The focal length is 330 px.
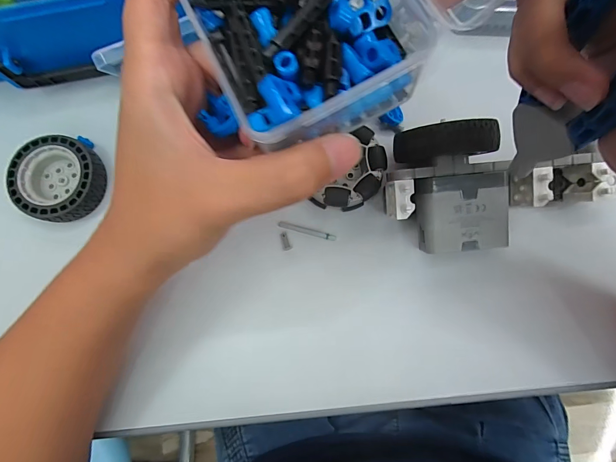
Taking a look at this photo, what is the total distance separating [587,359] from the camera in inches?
9.04

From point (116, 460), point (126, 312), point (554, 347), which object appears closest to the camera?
point (126, 312)

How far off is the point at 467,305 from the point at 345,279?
0.088 metres

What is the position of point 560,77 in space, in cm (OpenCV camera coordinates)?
(9.1, -5.6, 12.0)

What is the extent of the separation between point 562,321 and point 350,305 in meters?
0.150

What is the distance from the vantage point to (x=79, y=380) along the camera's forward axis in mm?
169

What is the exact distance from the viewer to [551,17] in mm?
113

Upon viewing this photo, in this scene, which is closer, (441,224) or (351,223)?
(441,224)

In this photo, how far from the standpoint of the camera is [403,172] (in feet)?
0.711

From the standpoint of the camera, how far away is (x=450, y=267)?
0.787 feet

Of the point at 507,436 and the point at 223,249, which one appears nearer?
the point at 223,249

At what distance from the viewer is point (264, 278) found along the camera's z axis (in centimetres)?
23.9

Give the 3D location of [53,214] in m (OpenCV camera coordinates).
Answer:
(-0.177, -0.012, 0.231)

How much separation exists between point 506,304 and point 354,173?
14.3 centimetres

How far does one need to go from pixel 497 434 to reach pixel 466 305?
7.82 inches

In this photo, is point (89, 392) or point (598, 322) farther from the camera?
point (598, 322)

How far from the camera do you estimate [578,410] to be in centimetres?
82.1

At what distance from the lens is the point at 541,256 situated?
0.242m

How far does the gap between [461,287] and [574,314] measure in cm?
8.0

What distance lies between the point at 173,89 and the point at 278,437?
1.206ft

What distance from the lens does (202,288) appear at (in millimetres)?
235

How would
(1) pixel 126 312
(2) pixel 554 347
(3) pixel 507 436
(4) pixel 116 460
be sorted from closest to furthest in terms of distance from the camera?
(1) pixel 126 312 → (2) pixel 554 347 → (3) pixel 507 436 → (4) pixel 116 460

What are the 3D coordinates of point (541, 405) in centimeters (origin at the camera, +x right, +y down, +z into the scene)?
(24.4, 18.2, 34.9)
